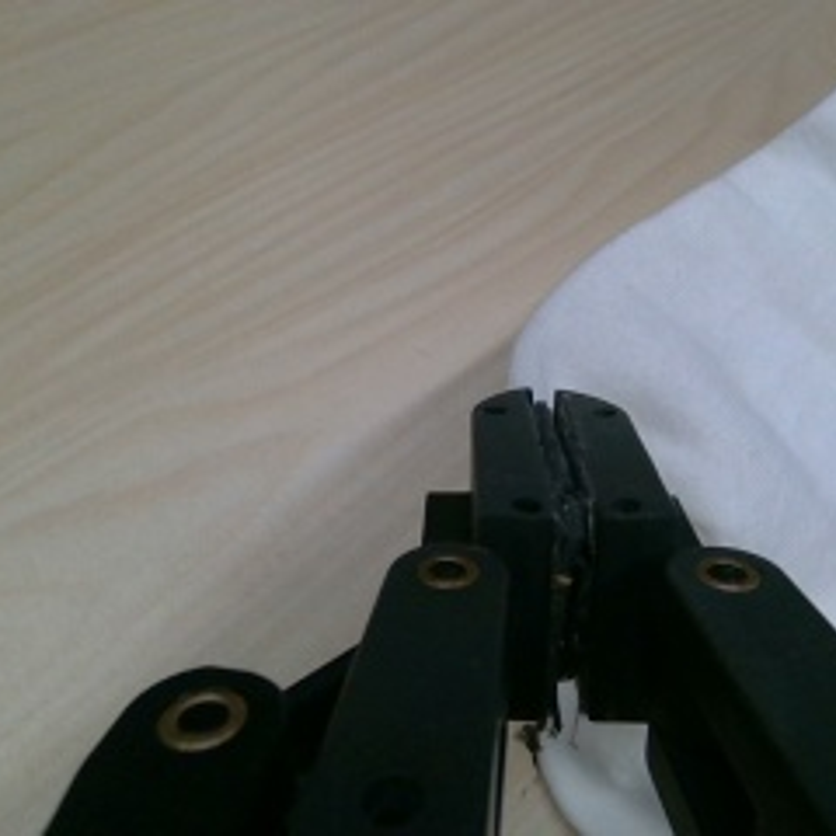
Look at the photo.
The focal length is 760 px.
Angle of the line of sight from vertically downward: 31 degrees
